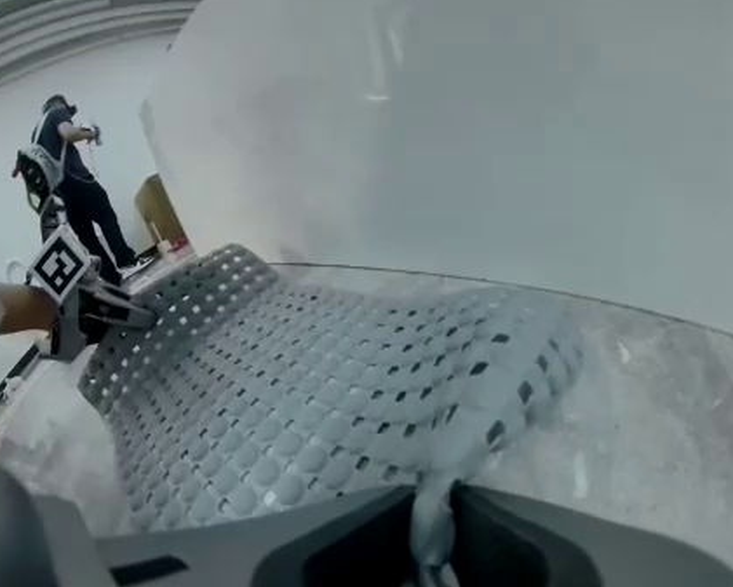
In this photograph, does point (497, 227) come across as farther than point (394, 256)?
No

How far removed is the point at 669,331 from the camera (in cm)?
15.3

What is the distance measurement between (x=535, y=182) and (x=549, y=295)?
0.417 ft

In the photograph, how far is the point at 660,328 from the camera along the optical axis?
0.525ft

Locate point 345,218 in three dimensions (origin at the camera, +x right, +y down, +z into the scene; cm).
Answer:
(-3.3, -11.3, 41.2)

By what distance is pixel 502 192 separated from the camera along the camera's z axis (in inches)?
9.91

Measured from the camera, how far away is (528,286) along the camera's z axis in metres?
0.272

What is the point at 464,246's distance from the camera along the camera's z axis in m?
0.308

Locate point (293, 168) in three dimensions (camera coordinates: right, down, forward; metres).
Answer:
(-0.122, -0.202, 0.431)

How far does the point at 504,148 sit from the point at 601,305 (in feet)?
0.645

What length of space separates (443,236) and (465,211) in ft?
0.143

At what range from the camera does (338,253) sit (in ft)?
1.500

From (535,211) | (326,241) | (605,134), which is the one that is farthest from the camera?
(326,241)

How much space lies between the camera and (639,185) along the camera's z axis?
15.7 centimetres

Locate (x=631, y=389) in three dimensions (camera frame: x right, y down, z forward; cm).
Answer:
(20.1, 6.6, 12.8)

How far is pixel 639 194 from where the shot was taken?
0.524 feet

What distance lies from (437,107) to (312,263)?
1.132 feet

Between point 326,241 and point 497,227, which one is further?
point 326,241

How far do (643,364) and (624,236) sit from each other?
12.9cm

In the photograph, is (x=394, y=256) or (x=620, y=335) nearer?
(x=620, y=335)

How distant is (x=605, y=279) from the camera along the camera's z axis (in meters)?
0.209

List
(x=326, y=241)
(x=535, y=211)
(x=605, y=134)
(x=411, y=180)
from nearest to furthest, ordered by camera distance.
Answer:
(x=605, y=134)
(x=535, y=211)
(x=411, y=180)
(x=326, y=241)

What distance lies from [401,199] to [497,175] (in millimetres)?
124
